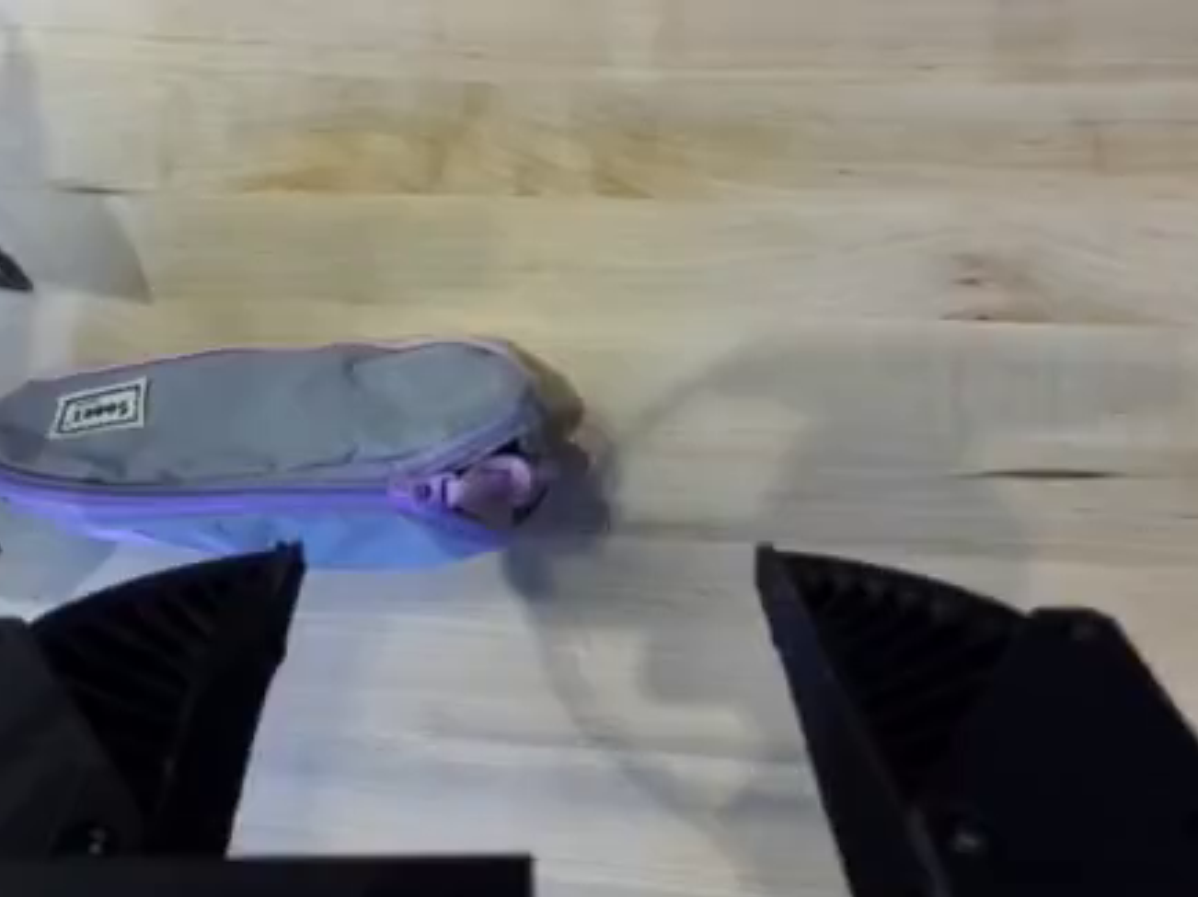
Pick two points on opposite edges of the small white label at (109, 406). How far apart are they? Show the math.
Real size ≈ 3.5 cm
Edges: (56, 414), (144, 402)
Size in the image = √((144 - 56)² + (414 - 402)²) = 89 px
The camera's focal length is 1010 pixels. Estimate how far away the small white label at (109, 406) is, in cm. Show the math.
Depth = focal length · real size / size in the image = 1010 · 3.5 / 89 = 39.7 cm
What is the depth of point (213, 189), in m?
0.430
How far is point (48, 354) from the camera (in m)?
0.443
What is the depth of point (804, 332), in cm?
40.0
